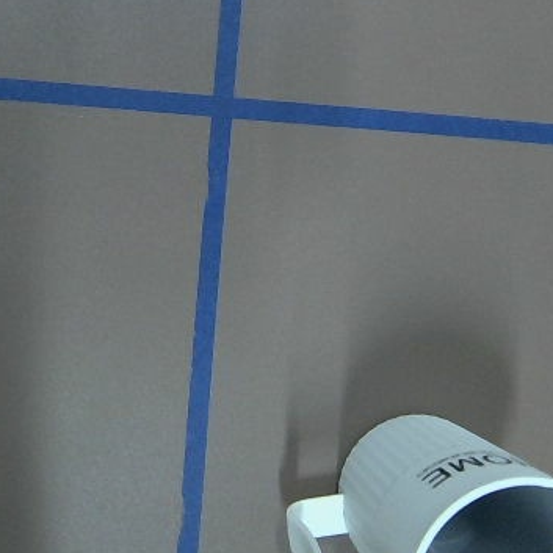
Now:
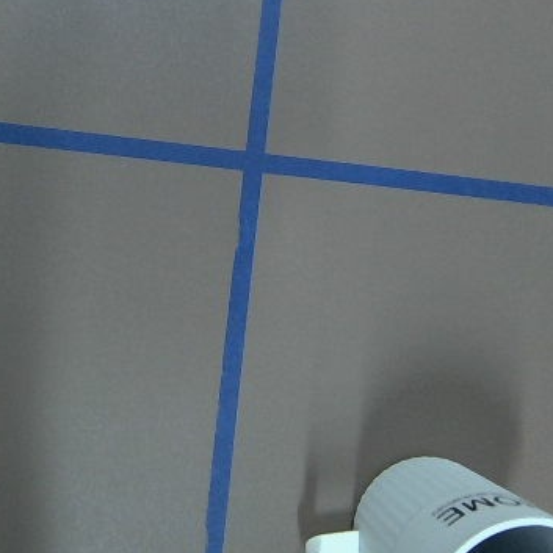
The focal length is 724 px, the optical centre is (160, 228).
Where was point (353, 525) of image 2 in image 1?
[338, 489]
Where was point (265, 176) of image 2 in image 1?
[235, 121]
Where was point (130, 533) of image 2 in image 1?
[103, 504]
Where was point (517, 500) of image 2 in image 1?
[509, 458]
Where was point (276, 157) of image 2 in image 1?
[246, 101]
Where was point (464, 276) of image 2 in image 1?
[452, 223]
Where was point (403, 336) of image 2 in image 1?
[387, 288]
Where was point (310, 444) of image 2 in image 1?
[291, 405]
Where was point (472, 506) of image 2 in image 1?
[459, 466]
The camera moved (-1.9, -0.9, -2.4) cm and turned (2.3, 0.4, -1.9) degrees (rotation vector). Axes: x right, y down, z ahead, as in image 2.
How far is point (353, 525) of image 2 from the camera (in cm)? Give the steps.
Same point in image 1: (338, 489)
Lens distortion: small
Corrected for the turn = (338, 489) rotated by (-2.3, -0.4, 1.9) degrees = (326, 528)
Parallax in x = 326 - 353 = -27 px
Pixels from centre = 326 - 160 = 166 px
Depth = (focal length * move right - pixels from centre * move ahead) / parallax = (724 * (-1.9) - 166 * (-2.4)) / (-27) = (-1375.6 - (-398.4)) / (-27) = -977.2 / (-27) = 36.2 cm
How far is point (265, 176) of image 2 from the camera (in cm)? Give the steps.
Same point in image 1: (235, 121)
Lens distortion: small
Corrected for the turn = (235, 121) rotated by (-2.3, -0.4, 1.9) degrees = (233, 153)
Parallax in x = 233 - 265 = -32 px
Pixels from centre = 233 - 160 = 73 px
Depth = (focal length * move right - pixels from centre * move ahead) / parallax = (724 * (-1.9) - 73 * (-2.4)) / (-32) = (-1375.6 - (-175.2)) / (-32) = -1200.4 / (-32) = 37.5 cm
